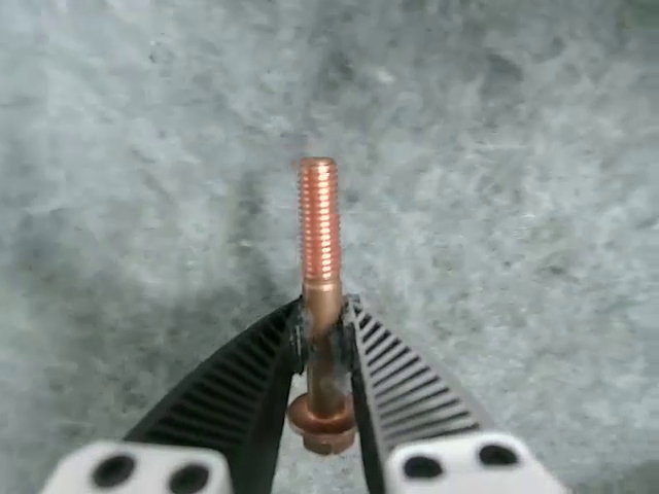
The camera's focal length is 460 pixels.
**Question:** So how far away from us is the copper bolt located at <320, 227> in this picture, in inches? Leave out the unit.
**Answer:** 4.6

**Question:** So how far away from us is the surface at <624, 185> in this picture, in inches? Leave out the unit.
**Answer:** 6.0

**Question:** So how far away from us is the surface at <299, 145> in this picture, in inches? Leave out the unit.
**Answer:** 6.0

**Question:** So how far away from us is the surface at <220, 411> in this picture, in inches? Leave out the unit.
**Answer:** 3.6

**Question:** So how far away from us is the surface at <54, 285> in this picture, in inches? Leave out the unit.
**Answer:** 7.0

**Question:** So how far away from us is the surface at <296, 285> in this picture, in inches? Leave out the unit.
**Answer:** 6.8

